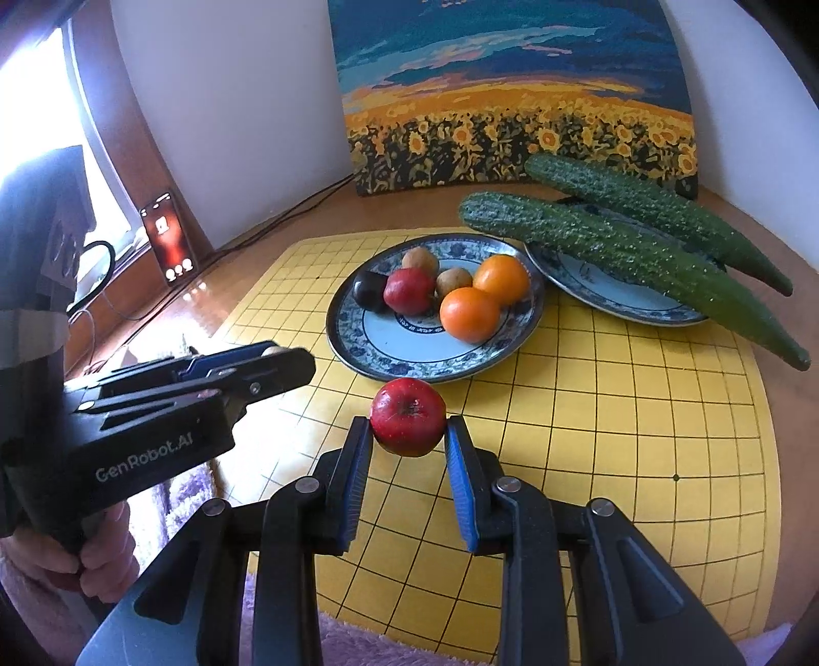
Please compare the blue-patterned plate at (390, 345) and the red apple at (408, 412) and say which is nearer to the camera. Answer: The red apple.
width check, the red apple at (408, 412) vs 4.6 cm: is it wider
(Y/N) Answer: N.
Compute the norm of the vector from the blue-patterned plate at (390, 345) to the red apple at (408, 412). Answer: 9.2 cm.
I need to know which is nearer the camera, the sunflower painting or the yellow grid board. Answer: The yellow grid board.
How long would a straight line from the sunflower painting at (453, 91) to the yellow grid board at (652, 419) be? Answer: 40.7 cm.
